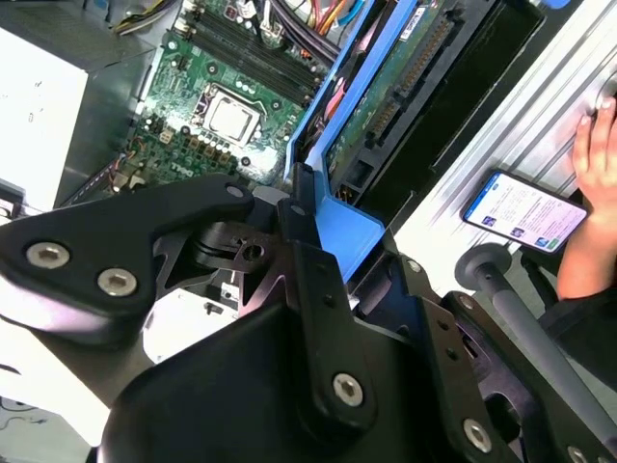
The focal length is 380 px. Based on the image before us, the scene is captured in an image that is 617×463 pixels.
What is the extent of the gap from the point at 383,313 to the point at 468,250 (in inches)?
18.37

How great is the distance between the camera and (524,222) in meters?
0.504

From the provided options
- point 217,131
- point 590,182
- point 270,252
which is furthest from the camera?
point 590,182

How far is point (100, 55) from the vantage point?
298 mm

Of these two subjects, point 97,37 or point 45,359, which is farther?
point 97,37

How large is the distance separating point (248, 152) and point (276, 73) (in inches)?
3.69

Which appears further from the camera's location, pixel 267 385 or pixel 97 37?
pixel 97 37

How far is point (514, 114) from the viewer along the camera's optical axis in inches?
17.43

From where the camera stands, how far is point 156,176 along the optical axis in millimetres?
453

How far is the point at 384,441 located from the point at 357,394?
0.035ft

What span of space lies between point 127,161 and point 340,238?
388 mm

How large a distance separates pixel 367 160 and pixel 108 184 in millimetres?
388

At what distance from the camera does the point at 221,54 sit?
0.381 m

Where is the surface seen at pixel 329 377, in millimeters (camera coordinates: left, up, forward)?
(-4, -25, 65)

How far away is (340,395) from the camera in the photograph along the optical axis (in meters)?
0.063

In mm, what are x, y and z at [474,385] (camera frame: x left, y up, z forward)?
(-36, -33, 81)

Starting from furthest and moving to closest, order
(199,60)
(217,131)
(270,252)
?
(217,131) → (199,60) → (270,252)

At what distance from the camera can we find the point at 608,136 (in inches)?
16.70

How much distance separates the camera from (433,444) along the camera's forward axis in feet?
0.226

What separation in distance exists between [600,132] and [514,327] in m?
0.251

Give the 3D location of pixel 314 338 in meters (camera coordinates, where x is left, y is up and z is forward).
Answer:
(-0.001, -0.020, 0.071)

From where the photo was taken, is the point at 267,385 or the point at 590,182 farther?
the point at 590,182

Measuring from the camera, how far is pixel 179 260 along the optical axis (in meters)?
0.101
